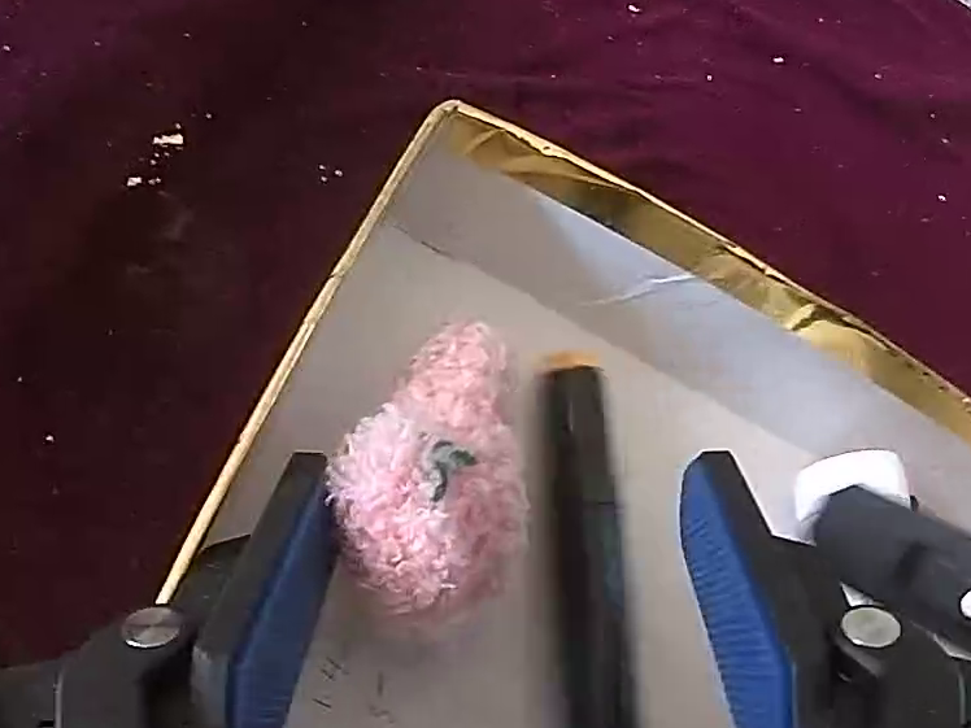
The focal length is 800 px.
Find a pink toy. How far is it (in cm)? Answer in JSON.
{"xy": [431, 505], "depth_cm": 11.1}
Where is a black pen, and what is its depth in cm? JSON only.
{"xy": [582, 505], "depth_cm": 16.2}
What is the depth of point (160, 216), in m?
0.16
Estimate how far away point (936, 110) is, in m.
0.37
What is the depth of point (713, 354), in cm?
19.3
